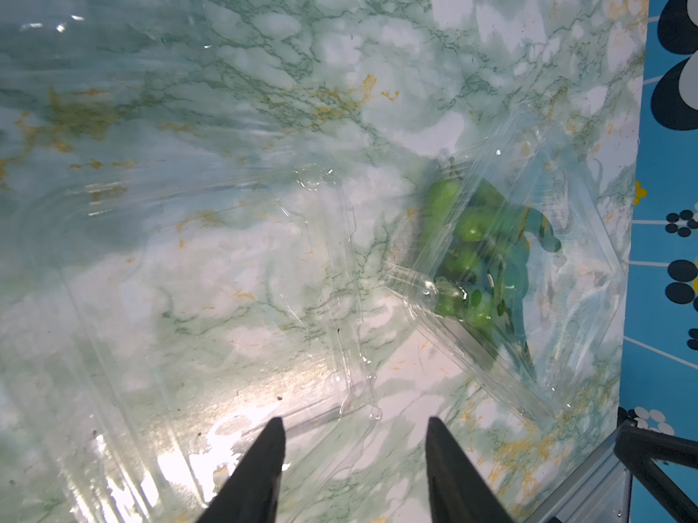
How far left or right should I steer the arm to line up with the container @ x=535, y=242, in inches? Right: 6.9 inches
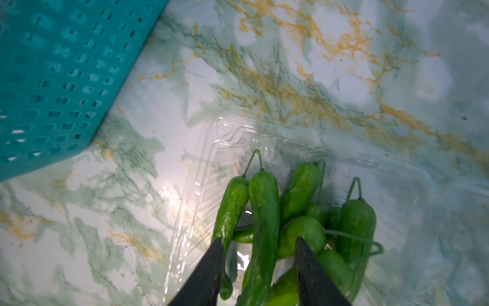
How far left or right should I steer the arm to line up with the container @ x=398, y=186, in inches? Right: 4.8 inches
